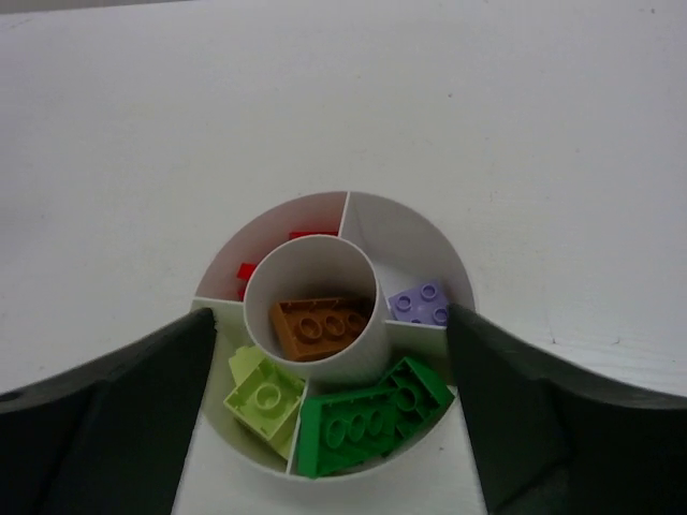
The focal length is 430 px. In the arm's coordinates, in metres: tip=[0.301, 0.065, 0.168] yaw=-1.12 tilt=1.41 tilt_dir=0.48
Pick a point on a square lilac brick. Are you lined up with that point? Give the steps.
Square lilac brick: at (421, 305)
Spot straight below the gripper: (353, 353)
Offset right in the image ≈ 0.031 m
Offset up in the image ≈ 0.046 m
Image right, in the arm's axes = (cos(yaw), sin(yaw)) = (cos(-1.12), sin(-1.12)) = (0.436, -0.900)
Image up, in the arm's axes = (-sin(yaw), cos(yaw)) = (0.900, 0.436)
Move = offset right × image right + offset up × image up = 0.031 × (0.436, -0.900) + 0.046 × (0.900, 0.436) = (0.055, -0.008) m
Goal = tip + move = (0.301, 0.065) + (0.055, -0.008) = (0.356, 0.057) m
Length of the move = √(0.055² + (-0.008)²) = 0.056 m
Lined up (within 0.02 m)? 0.056 ≥ 0.02, so no
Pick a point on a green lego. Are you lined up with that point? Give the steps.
Green lego: at (347, 428)
Spot straight below the gripper: (353, 353)
Offset right in the image ≈ -0.008 m
Offset up in the image ≈ -0.026 m
Image right, in the arm's axes = (cos(yaw), sin(yaw)) = (cos(-1.12), sin(-1.12)) = (0.436, -0.900)
Image up, in the arm's axes = (-sin(yaw), cos(yaw)) = (0.900, 0.436)
Move = offset right × image right + offset up × image up = -0.008 × (0.436, -0.900) + (-0.026) × (0.900, 0.436) = (-0.027, -0.004) m
Goal = tip + move = (0.301, 0.065) + (-0.027, -0.004) = (0.274, 0.061) m
Length of the move = √((-0.027)² + (-0.004)²) = 0.027 m
Lined up (within 0.02 m)? 0.027 ≥ 0.02, so no
